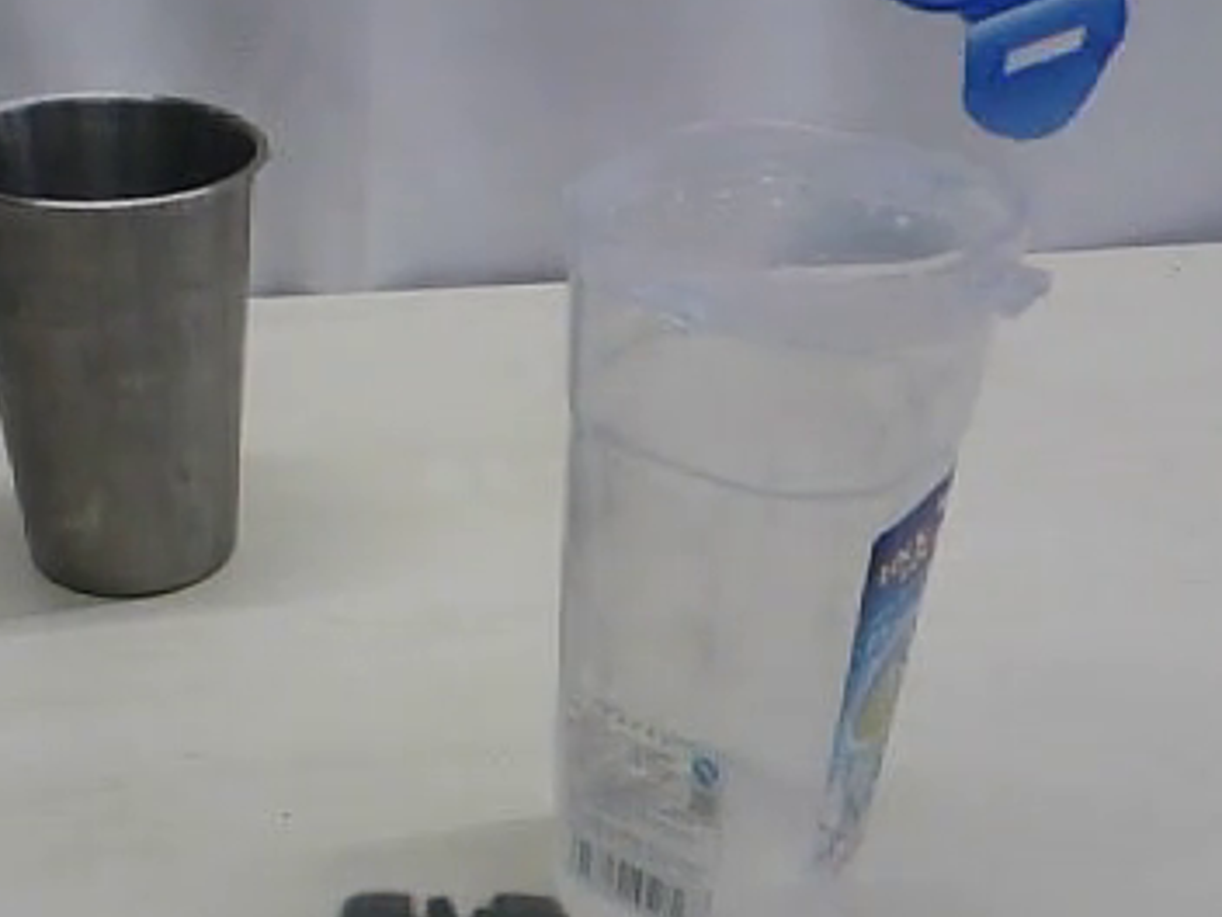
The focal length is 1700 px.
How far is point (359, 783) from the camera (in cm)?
42.5
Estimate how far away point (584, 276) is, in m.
0.276
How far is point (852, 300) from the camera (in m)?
0.259
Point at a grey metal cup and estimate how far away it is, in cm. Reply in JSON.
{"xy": [95, 210], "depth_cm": 41.4}
